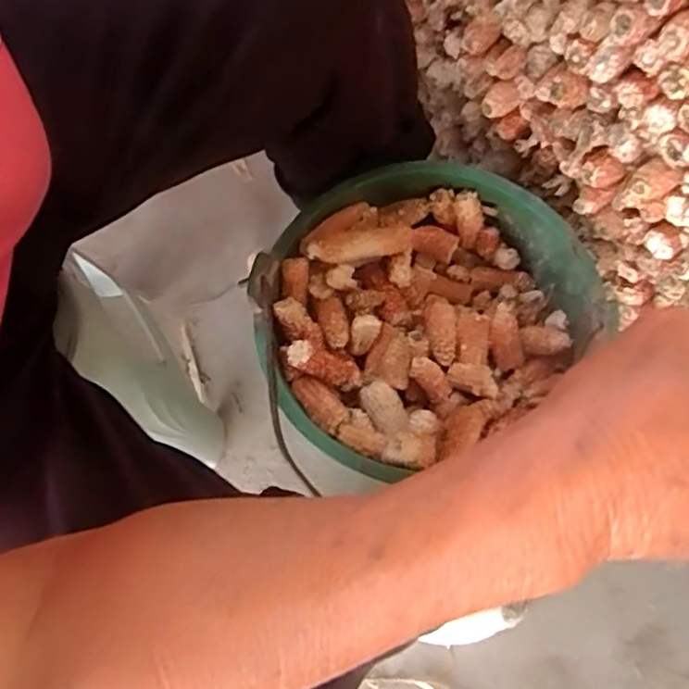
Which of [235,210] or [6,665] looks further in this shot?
[235,210]

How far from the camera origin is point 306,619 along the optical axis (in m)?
0.218

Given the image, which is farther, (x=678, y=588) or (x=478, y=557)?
(x=678, y=588)

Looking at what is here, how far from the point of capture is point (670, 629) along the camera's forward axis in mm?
680

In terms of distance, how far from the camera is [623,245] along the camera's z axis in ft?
1.931

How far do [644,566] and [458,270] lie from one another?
38.1 cm

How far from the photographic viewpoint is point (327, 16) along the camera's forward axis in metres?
0.477

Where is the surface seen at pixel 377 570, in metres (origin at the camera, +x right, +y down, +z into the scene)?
(0.011, 0.076, 0.213)

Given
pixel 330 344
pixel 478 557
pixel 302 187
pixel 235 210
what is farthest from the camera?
pixel 235 210

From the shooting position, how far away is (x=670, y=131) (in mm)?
499

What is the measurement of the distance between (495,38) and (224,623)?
59.1cm

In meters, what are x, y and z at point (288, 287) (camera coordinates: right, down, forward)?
(-0.054, -0.055, 0.614)

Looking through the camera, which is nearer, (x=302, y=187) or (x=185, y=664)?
(x=185, y=664)

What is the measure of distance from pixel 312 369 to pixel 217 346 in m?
0.319

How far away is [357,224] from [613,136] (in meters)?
0.243

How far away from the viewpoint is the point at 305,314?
1.993 ft

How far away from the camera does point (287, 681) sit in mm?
225

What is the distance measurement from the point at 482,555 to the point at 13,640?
16.4 centimetres

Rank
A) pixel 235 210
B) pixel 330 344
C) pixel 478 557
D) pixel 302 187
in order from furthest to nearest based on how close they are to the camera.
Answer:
pixel 235 210, pixel 302 187, pixel 330 344, pixel 478 557

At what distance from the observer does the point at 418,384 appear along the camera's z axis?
601 mm

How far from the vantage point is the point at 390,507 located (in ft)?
0.728

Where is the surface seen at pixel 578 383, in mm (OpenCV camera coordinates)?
(82, 14, 223)

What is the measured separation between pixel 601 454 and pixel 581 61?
428 mm
